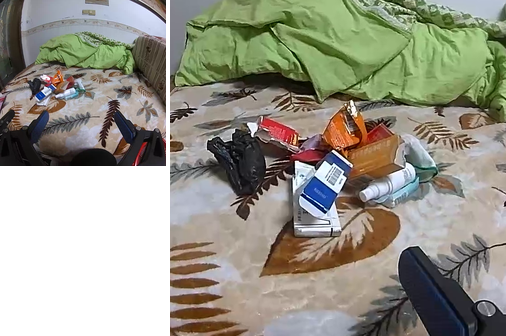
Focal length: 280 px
(1) Could you estimate how far the bed at column 209, row 300 is from the camera?
Solution: The bed at column 209, row 300 lies at roughly 0.213m from the camera.
(2) Could you estimate how far the orange wrapper at column 343, row 128 is from the camera?
Solution: The orange wrapper at column 343, row 128 lies at roughly 0.387m from the camera.
(3) Could you estimate how far the white box at column 314, row 224 is from the camera?
Solution: The white box at column 314, row 224 lies at roughly 0.298m from the camera.
(4) Could you estimate how far the spot at pixel column 189, row 158 is from the camera?
Solution: The spot at pixel column 189, row 158 lies at roughly 0.413m from the camera.
(5) Could you estimate how far the black bag at column 238, row 160 is from the camera?
Solution: The black bag at column 238, row 160 lies at roughly 0.364m from the camera.
(6) Could you estimate how far the white spray bottle at column 389, row 183 is from the camera?
Solution: The white spray bottle at column 389, row 183 lies at roughly 0.356m from the camera.
(7) what is distance of the crumpled green quilt at column 345, row 42 to the camera
Solution: The crumpled green quilt at column 345, row 42 lies at roughly 0.681m from the camera.
